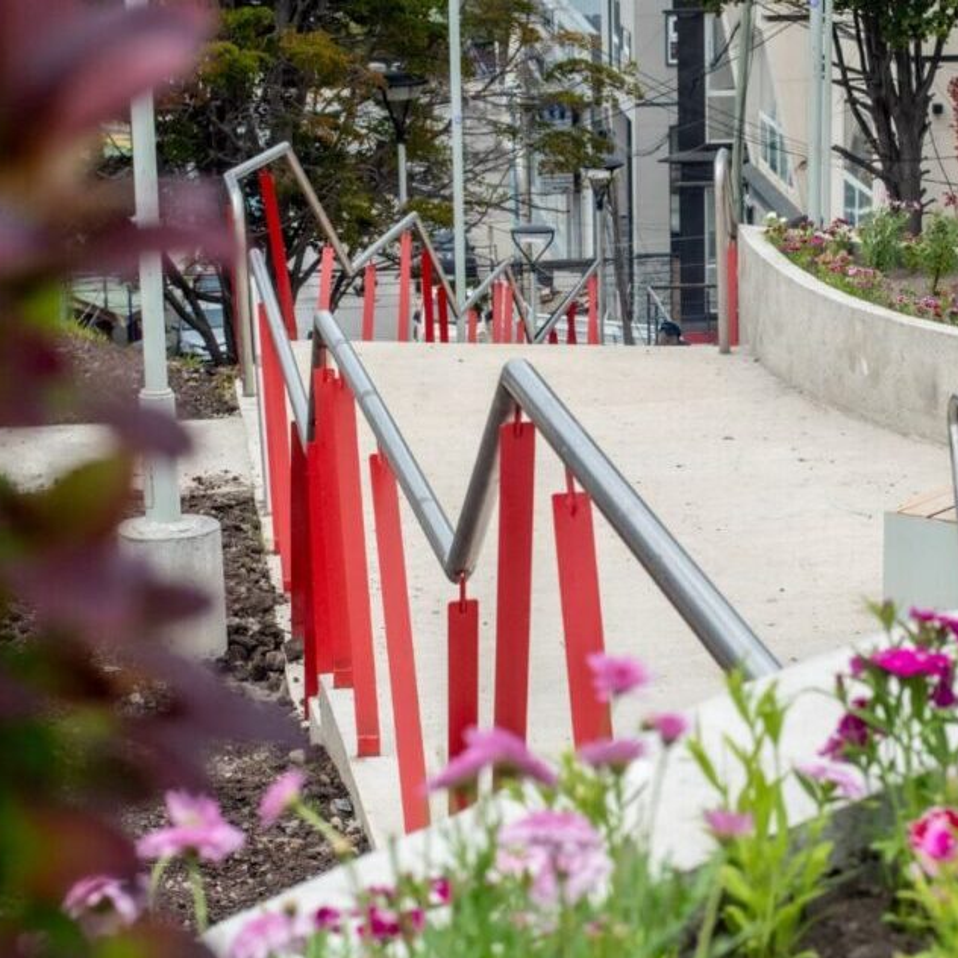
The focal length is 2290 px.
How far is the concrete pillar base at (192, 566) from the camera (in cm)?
598.8
